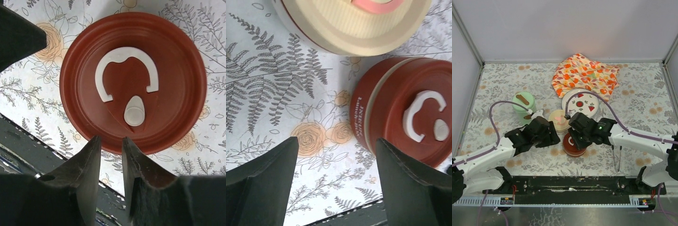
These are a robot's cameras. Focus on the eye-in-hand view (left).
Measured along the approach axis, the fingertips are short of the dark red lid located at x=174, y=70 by 0.038 meters.
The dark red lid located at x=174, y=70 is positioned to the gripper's right.
